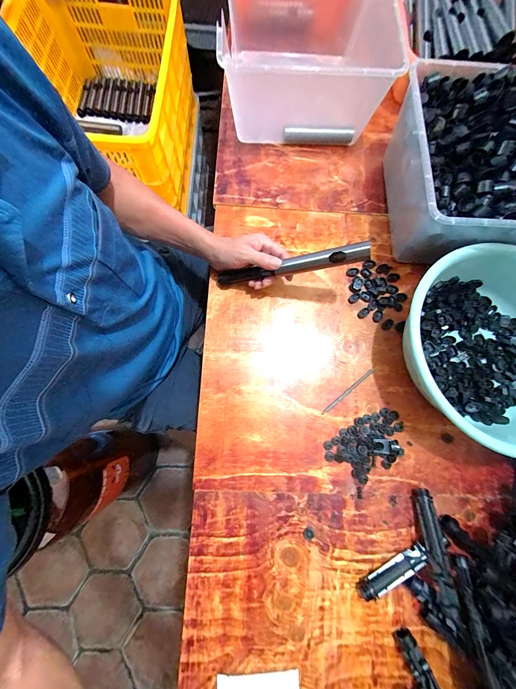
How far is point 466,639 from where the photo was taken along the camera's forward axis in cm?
34.1

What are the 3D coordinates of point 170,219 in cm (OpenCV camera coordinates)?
(-14.0, -19.8, 42.1)

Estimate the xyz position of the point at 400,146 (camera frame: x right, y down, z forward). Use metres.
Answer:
(0.264, -0.366, 0.489)

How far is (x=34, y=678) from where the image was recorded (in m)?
0.26

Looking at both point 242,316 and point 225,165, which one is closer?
point 242,316

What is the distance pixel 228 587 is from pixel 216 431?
0.697 ft

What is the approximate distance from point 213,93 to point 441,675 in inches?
73.56

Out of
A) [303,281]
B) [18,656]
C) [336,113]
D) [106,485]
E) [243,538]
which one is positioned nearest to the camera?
[18,656]

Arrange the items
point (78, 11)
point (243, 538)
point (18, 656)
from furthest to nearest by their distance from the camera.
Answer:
point (78, 11), point (243, 538), point (18, 656)

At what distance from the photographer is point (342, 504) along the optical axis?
40.0cm

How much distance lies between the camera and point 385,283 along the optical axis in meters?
0.48

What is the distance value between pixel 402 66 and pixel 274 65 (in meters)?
0.29

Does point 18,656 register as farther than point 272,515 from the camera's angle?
No

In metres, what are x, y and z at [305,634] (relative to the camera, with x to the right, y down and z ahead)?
(0.066, 0.402, 0.361)

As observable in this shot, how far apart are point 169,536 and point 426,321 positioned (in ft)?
3.51

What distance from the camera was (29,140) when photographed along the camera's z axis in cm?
21.4

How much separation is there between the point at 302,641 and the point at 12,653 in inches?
13.15

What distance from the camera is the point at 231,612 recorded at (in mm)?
362

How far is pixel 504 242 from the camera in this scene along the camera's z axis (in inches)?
15.37

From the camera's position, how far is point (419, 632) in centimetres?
36.4

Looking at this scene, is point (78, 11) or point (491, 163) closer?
point (491, 163)

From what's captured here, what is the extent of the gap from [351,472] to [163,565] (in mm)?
898

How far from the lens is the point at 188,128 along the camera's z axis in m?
0.90
